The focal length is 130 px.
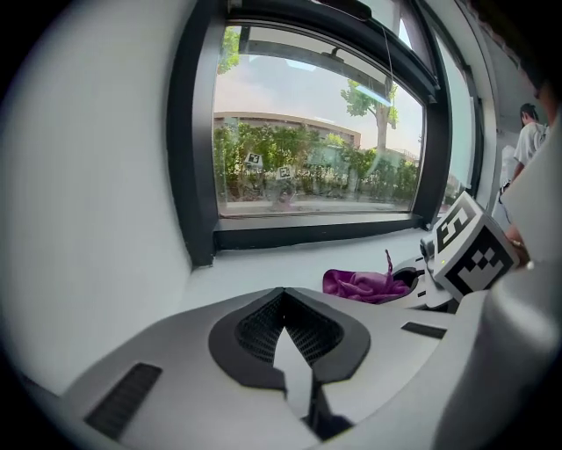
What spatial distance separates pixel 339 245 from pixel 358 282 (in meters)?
0.180

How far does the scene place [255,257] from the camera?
276mm

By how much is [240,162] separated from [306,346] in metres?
0.364

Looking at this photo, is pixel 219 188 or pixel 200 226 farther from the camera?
pixel 219 188

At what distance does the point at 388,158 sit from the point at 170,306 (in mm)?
715

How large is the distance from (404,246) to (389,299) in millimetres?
326

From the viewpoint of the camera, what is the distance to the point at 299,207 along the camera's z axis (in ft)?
1.288

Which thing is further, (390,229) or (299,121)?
(390,229)

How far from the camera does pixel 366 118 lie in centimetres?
32.0

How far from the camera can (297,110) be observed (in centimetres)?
28.7

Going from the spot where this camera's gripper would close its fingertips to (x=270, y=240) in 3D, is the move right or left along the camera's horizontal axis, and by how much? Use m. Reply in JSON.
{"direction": "left", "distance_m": 0.033}

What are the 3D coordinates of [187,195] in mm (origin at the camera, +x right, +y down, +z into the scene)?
(-145, -44, 177)

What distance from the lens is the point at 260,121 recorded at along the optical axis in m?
0.283

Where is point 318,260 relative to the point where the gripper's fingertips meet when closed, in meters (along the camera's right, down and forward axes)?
(0.072, 0.027, 0.169)

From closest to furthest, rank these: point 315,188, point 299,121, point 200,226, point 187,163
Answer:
1. point 187,163
2. point 200,226
3. point 299,121
4. point 315,188

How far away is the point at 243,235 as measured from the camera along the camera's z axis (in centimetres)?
28.1

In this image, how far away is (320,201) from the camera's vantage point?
0.402 m

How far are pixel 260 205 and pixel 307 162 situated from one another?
181 mm

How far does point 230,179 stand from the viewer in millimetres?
323

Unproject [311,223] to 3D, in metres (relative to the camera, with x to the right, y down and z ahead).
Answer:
(0.073, 0.000, 0.323)

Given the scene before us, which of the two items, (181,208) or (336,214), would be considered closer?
(181,208)

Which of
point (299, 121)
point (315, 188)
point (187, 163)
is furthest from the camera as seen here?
point (315, 188)

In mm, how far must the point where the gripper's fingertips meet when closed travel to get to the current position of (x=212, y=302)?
144

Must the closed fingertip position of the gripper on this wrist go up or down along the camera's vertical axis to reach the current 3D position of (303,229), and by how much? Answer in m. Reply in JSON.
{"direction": "up", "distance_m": 0.039}

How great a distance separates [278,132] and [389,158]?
0.431 m

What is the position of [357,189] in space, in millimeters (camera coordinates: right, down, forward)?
(264, -120, 416)

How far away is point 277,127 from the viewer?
0.976ft
